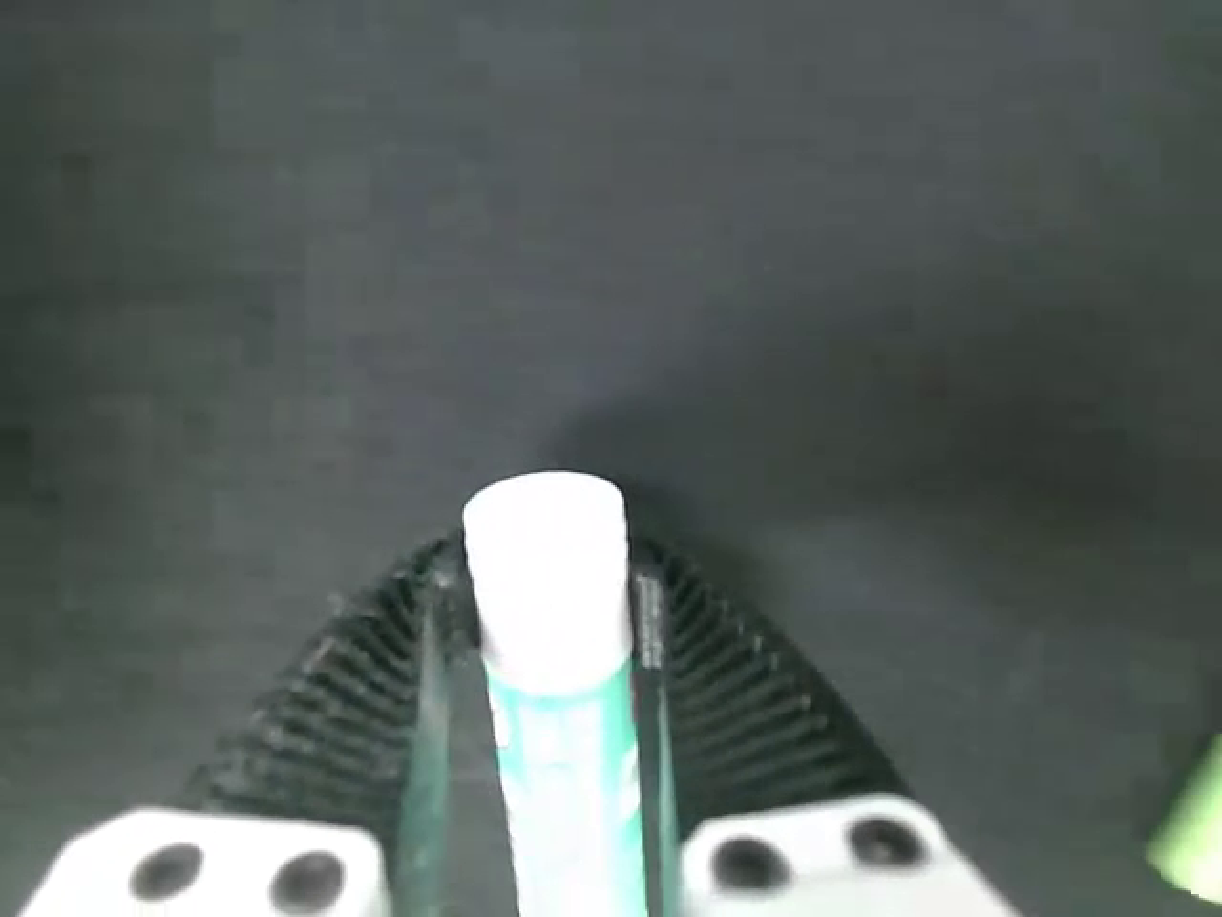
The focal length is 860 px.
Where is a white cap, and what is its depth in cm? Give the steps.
Pixel: (545, 530)
Opposite edges: (543, 472), (552, 692)
Size in pixels = √((552 - 543)² + (692 - 472)²) = 220 px
Actual size ≈ 3.1 cm
Distance from the camera = focal length · actual size / size in pixels = 860 · 3.1 / 220 = 12.1 cm
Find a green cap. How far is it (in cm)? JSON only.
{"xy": [1186, 849], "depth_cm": 14.7}
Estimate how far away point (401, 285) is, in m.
0.121
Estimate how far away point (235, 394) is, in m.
0.131
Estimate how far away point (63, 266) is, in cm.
12.3
